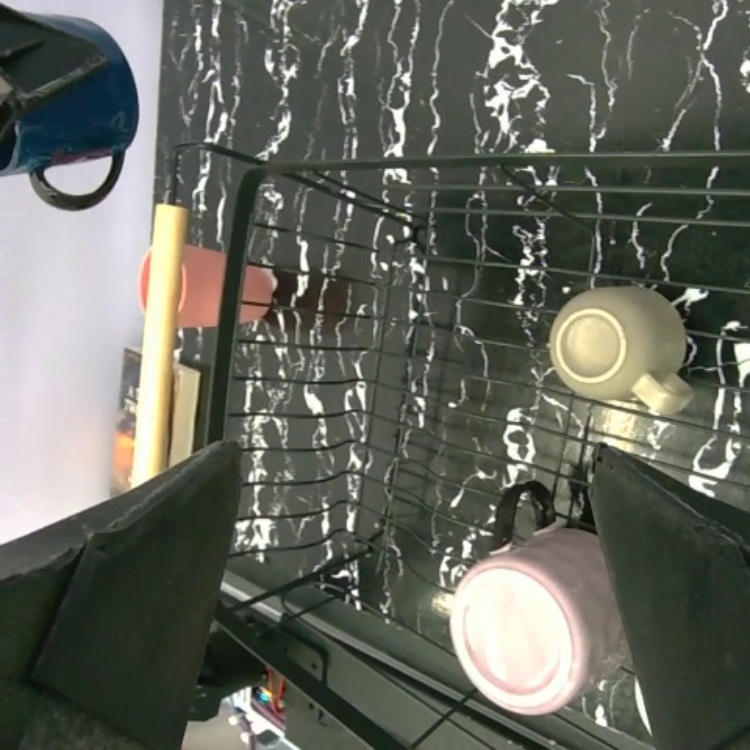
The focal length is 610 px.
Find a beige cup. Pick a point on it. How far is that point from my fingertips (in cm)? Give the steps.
Where the fingertips would meet: pixel (411, 461), depth ~ 14.9 cm
Beige cup: pixel (619, 336), depth ~ 31.4 cm
Ahead = object depth - fingertip depth = 31.4 - 14.9 = 16.5 cm
Right of the fingertips ~ 10.5 cm
Down from the fingertips ~ -4.2 cm
Distance = sqrt(ahead**2 + right**2 + down**2) = sqrt(16.5**2 + 10.5**2 + (-4.2)**2) = 20.0 cm
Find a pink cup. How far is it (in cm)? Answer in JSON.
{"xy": [202, 264], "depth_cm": 53.8}
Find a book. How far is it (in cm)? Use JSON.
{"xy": [188, 378], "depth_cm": 68.3}
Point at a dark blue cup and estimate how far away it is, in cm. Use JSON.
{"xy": [88, 124], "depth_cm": 36.5}
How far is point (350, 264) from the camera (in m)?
0.54
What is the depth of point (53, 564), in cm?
7.7
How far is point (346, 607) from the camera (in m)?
0.56
